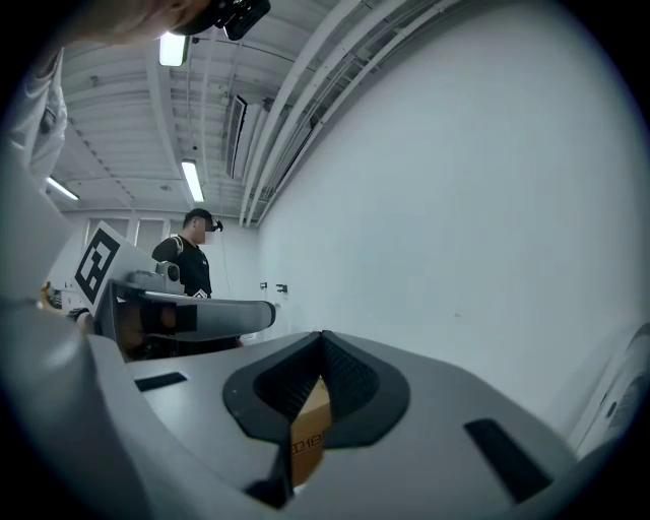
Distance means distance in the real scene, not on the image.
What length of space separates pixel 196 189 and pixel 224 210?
131.3 centimetres

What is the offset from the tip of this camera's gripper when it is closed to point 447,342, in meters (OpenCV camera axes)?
(0.458, 0.257, 0.331)

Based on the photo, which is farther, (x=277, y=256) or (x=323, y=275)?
(x=277, y=256)

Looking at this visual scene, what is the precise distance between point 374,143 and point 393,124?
155 mm

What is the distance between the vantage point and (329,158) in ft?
3.697

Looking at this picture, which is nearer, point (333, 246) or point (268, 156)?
point (333, 246)

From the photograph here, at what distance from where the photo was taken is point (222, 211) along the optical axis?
122.83 inches

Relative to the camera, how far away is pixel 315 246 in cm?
125.9

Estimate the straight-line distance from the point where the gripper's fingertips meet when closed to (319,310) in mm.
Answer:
1129

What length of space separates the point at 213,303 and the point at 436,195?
71.3 cm

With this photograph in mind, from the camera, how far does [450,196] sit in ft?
1.494

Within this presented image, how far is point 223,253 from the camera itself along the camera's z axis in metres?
3.122

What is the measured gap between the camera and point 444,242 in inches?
18.99

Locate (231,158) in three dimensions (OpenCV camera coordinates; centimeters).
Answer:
(-116.8, -124.3, 153.3)

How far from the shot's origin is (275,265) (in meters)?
2.159

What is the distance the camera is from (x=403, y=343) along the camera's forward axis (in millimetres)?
589

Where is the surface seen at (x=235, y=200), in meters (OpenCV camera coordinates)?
(-1.888, -1.227, 2.841)

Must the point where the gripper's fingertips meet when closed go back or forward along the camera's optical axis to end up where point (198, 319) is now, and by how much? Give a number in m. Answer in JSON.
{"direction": "back", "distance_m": 0.022}

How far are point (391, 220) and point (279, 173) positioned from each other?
1795 millimetres

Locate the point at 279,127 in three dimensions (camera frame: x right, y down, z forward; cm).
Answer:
(-43.9, -127.1, 118.4)

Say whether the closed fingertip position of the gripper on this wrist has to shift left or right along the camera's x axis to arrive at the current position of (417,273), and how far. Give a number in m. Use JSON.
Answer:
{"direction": "right", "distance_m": 0.382}

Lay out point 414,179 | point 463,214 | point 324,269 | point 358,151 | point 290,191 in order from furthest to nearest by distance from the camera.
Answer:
point 290,191 → point 324,269 → point 358,151 → point 414,179 → point 463,214

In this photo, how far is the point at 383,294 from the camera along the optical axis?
703mm

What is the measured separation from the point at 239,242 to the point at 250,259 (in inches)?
19.46

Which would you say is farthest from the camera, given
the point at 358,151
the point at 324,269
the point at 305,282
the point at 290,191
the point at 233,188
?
the point at 233,188

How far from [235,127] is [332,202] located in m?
1.319

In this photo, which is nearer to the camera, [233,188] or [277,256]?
[277,256]
